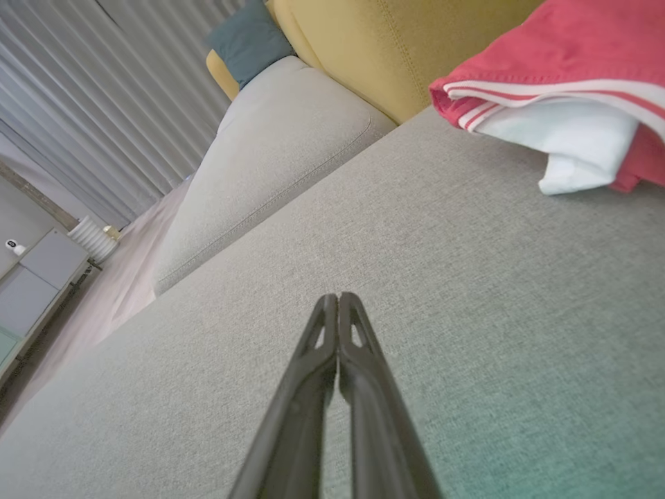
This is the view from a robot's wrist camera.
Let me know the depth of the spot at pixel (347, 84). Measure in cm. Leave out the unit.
97.9
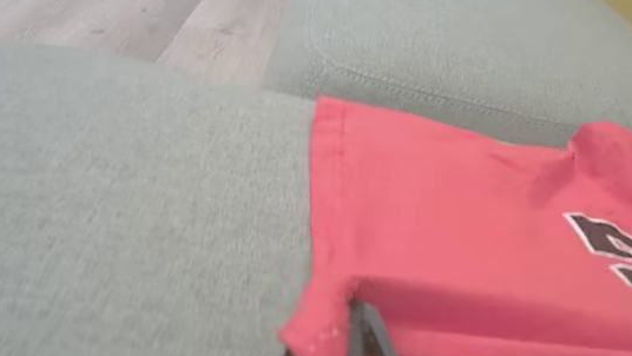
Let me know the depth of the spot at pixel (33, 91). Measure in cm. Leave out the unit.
32.4
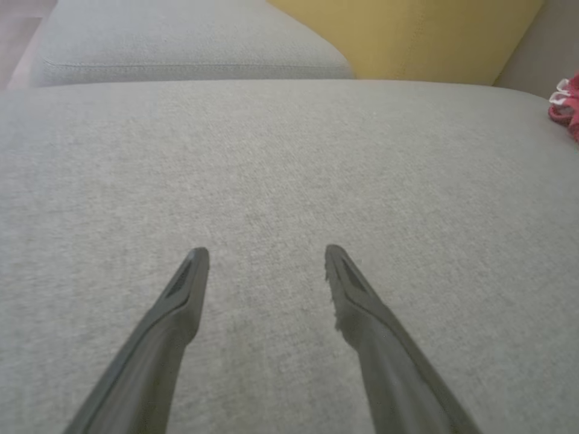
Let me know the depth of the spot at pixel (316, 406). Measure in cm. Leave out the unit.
10.1
